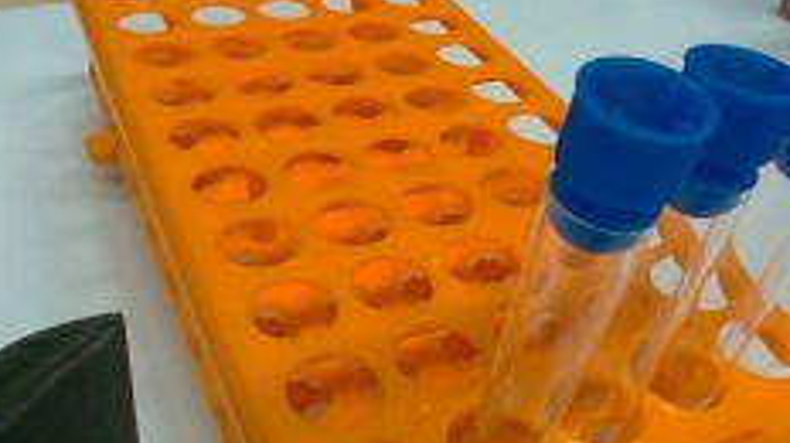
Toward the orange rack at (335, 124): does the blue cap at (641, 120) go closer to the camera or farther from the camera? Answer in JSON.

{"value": "farther"}

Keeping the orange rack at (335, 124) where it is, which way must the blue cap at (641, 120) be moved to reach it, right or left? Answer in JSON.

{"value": "left"}

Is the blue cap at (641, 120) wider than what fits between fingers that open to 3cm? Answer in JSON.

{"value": false}

